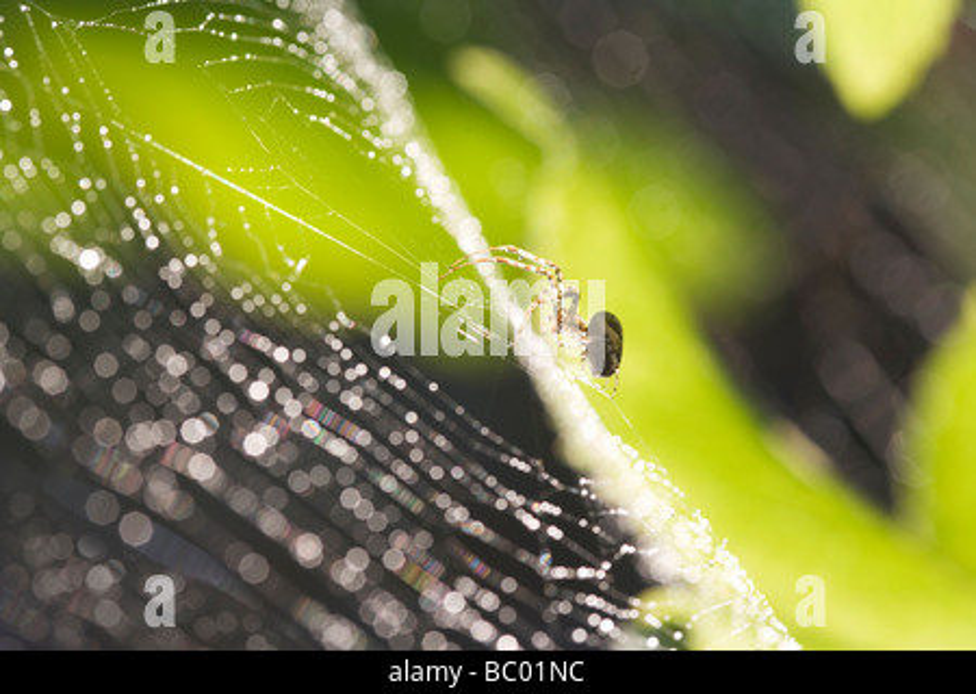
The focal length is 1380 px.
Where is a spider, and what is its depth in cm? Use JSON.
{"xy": [564, 311], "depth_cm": 10.5}
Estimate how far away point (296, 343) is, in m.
0.13
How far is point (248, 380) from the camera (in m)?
0.13
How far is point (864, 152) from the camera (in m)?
0.11
